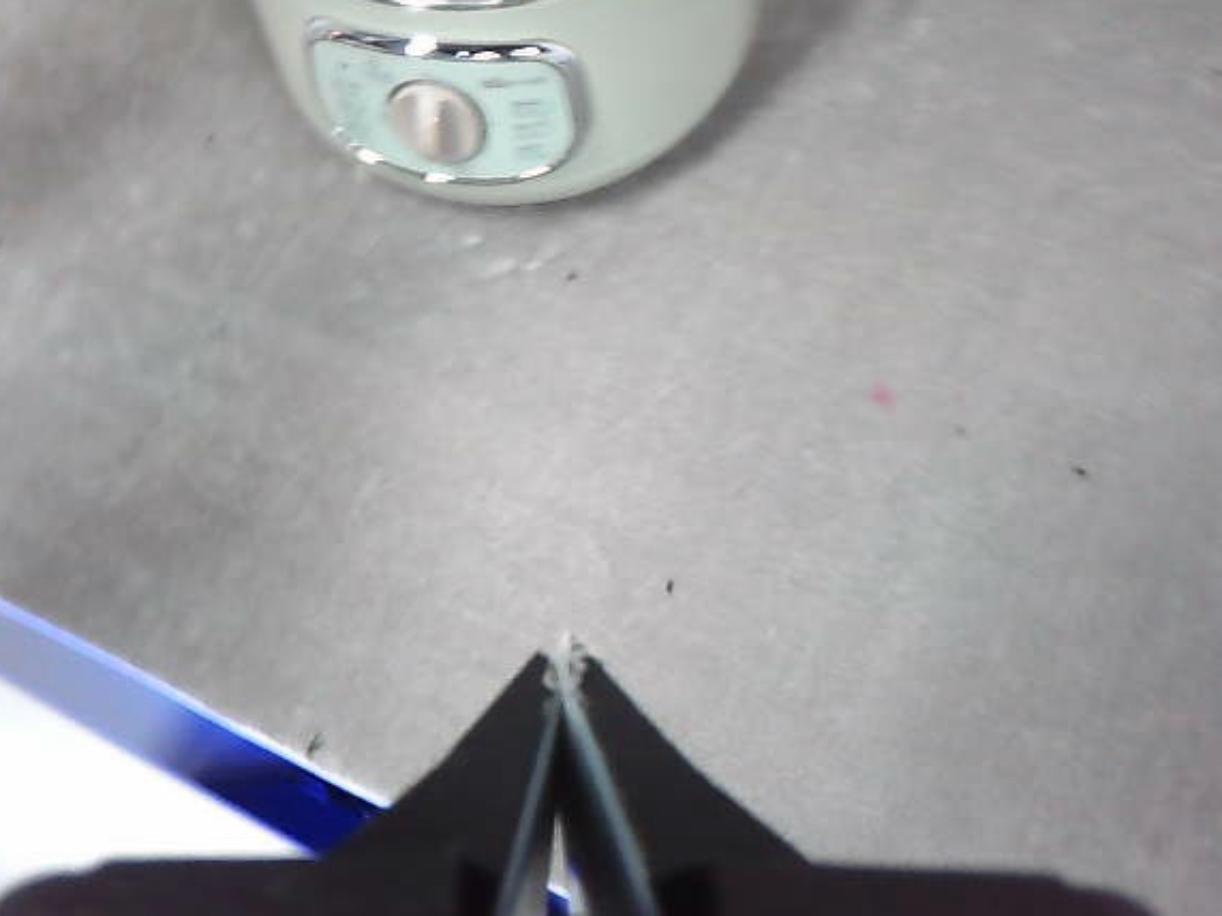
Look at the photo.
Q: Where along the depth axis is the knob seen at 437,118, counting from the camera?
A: 15.6 in
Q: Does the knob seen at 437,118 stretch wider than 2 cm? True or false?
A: True
